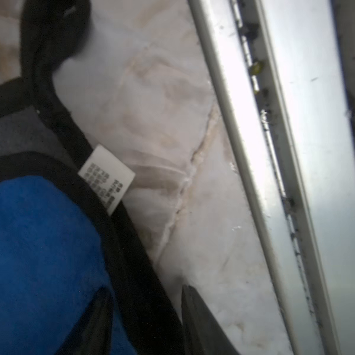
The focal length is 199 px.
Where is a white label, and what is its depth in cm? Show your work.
Location: (105, 176)
Opposite edges: (85, 162), (123, 195)
Apparent span = √((123 − 85)² + (195 − 162)²) = 50 px
Physical span ≈ 2.2 cm
Depth = focal length × physical span ÷ apparent span = 199 × 2.2 ÷ 50 = 8.8 cm
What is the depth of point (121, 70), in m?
0.078
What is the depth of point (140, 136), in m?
0.084
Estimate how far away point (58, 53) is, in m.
0.078
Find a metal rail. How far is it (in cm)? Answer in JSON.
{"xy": [297, 153], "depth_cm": 8.0}
